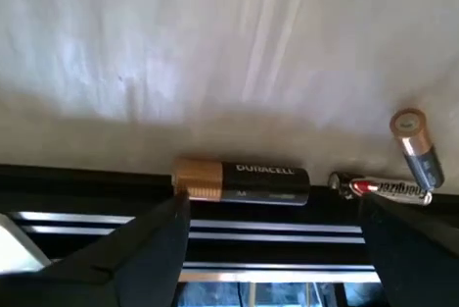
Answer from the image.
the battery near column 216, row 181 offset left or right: left by 2.0 cm
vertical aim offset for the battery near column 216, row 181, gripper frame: up by 0.9 cm
